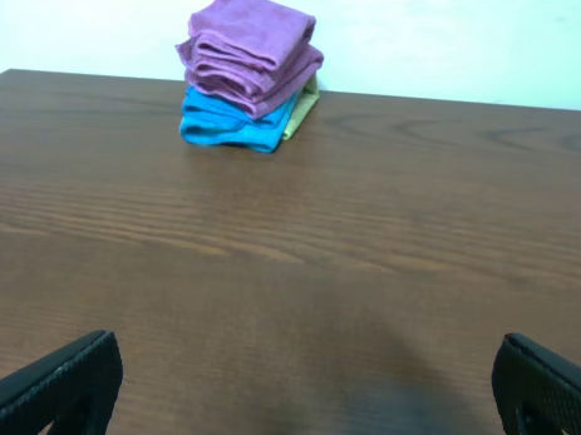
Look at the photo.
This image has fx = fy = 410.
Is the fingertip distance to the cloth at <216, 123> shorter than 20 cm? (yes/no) no
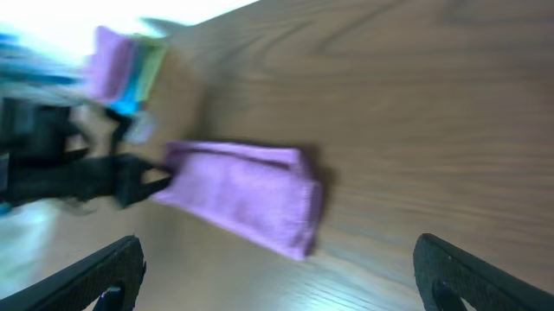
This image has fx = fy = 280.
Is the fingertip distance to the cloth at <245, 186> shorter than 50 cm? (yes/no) yes
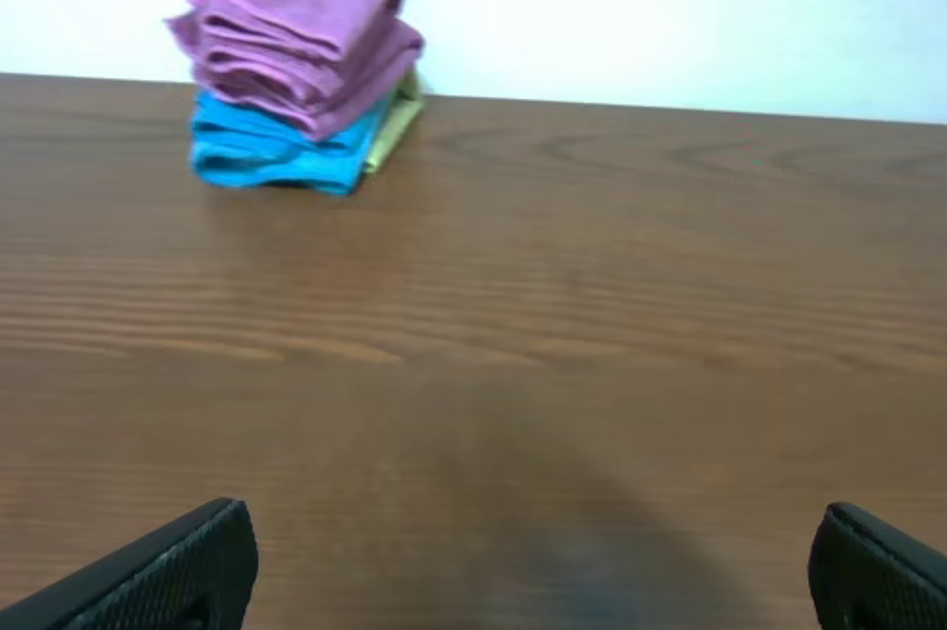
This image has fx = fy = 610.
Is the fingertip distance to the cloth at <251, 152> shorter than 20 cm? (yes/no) no
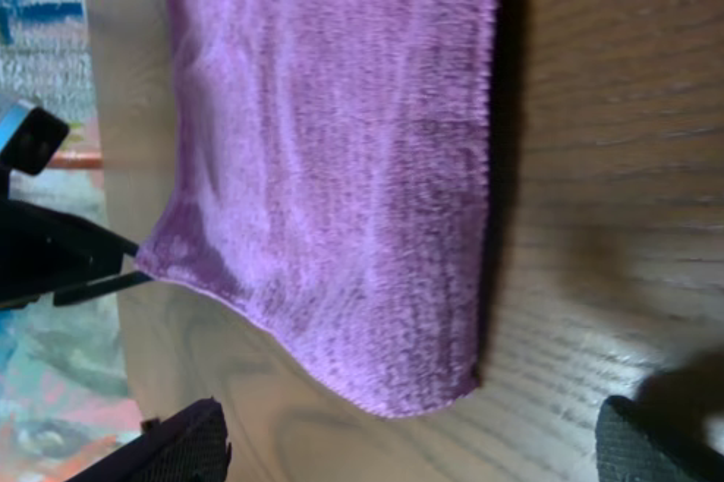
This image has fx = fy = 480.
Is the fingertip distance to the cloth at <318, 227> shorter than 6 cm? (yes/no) no
